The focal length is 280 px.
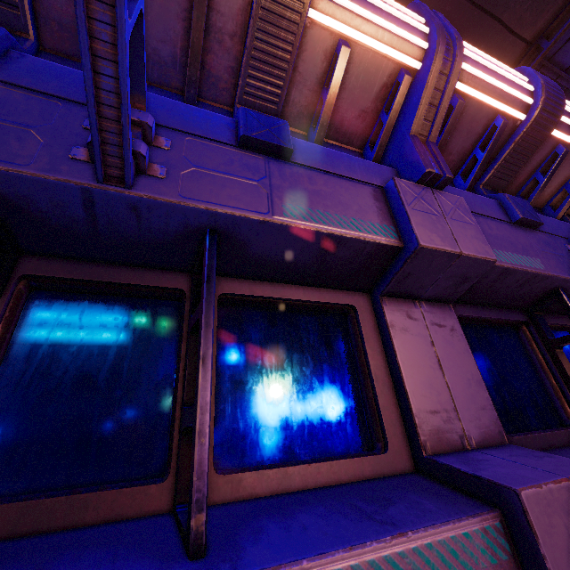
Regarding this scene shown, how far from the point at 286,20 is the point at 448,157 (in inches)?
90.6

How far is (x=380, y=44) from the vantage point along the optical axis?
2492 millimetres

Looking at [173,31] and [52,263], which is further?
[173,31]

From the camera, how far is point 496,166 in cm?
348

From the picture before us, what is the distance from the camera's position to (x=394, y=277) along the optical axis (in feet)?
7.72

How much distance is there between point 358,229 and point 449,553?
1.86 meters

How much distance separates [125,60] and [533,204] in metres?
4.77

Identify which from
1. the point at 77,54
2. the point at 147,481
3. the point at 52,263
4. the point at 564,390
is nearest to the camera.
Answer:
the point at 147,481

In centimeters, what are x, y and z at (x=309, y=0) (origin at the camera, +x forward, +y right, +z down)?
(216, 19, -215)

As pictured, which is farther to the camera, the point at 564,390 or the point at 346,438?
the point at 564,390

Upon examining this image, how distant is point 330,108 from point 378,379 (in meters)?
2.38

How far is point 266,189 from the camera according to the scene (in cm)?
202

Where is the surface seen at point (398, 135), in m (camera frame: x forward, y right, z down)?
(2.86, 1.14, -1.49)

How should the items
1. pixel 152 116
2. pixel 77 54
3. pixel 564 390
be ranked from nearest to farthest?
pixel 152 116, pixel 77 54, pixel 564 390

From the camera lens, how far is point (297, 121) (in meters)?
2.78

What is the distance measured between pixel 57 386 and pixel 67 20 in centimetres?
252

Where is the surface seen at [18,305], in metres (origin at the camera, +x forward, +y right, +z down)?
(1.69, -1.58, 0.12)

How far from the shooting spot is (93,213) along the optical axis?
1634 millimetres

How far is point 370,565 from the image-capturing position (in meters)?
1.14

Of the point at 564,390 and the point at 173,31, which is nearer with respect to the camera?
the point at 173,31

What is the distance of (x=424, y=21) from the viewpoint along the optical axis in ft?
8.77

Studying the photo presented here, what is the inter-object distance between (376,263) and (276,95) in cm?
172

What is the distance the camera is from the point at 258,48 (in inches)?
89.9
